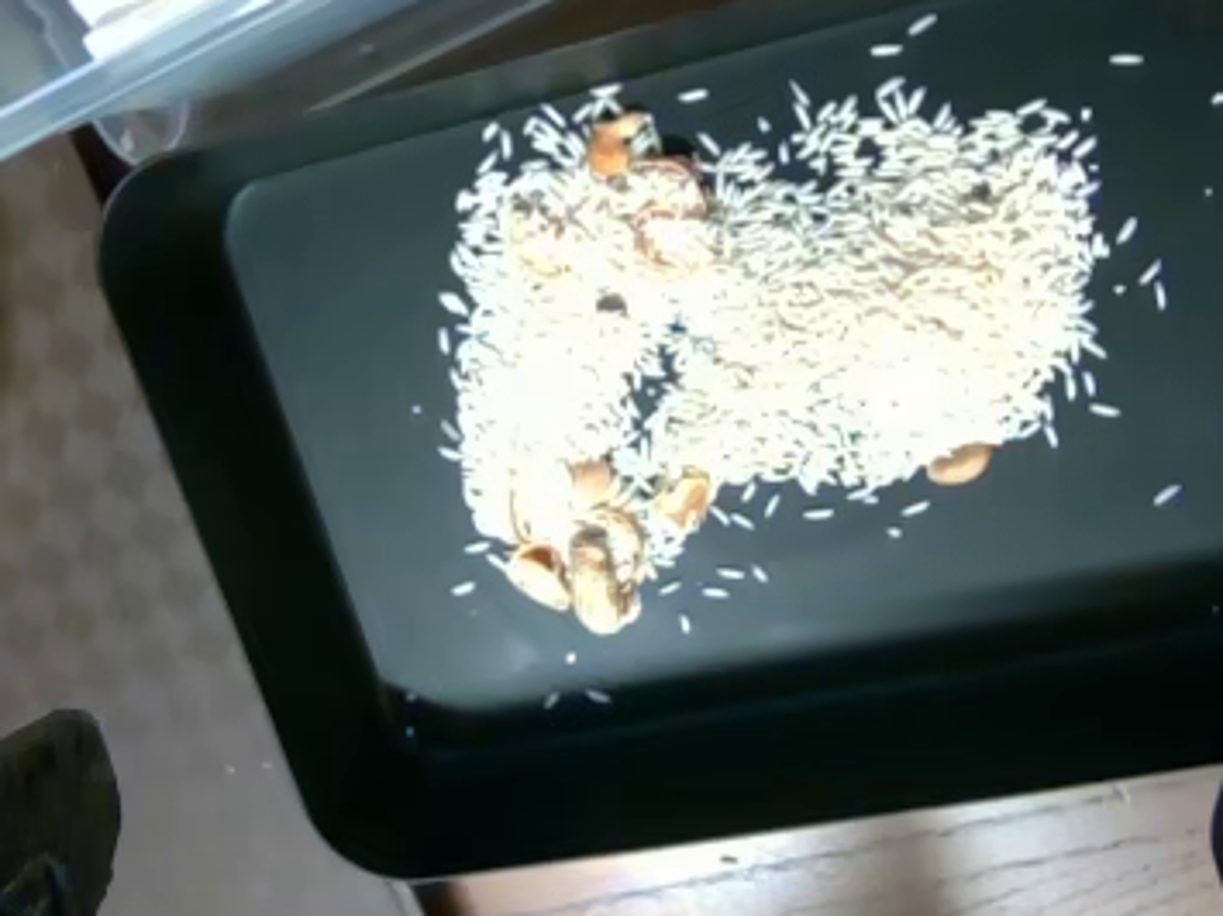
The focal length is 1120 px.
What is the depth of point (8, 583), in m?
0.32
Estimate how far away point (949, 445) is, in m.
0.28
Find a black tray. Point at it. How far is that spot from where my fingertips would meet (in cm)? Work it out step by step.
Where the fingertips would meet: at (648, 815), depth ≈ 9.5 cm
Black tray: at (862, 690), depth ≈ 29.8 cm
Forward = object depth - fingertip depth = 29.8 - 9.5 = 20.3 cm
Right of the fingertips ≈ 5.7 cm
Down from the fingertips ≈ 4.1 cm
Distance = sqrt(forward^2 + right^2 + down^2) = sqrt(20.3^2 + 5.7^2 + 4.1^2) = 21.5 cm
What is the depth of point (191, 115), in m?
0.27
